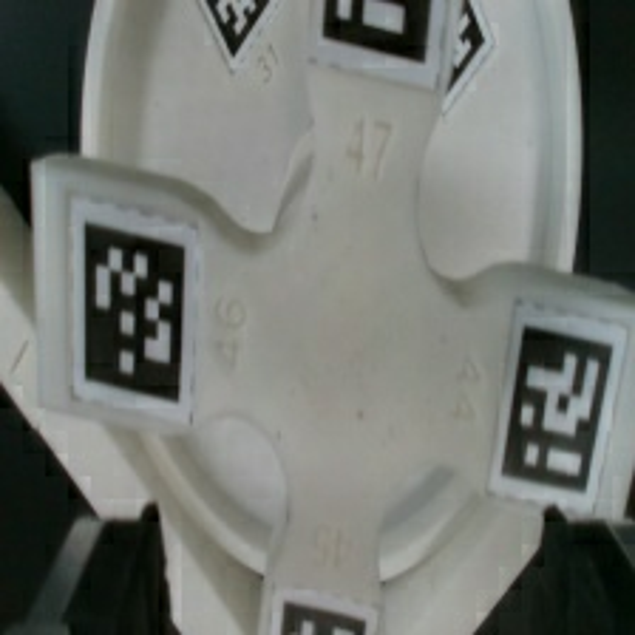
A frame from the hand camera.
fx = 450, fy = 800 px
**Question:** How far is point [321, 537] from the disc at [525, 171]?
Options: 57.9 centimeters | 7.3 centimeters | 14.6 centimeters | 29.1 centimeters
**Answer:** 14.6 centimeters

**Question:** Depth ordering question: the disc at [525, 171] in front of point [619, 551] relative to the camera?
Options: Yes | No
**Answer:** No

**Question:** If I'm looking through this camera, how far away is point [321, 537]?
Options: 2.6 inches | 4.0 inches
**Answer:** 4.0 inches

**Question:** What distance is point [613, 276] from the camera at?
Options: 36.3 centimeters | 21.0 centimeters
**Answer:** 21.0 centimeters

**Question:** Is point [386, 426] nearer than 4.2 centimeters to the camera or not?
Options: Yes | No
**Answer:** No

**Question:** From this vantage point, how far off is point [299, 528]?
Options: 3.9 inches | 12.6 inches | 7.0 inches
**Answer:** 3.9 inches

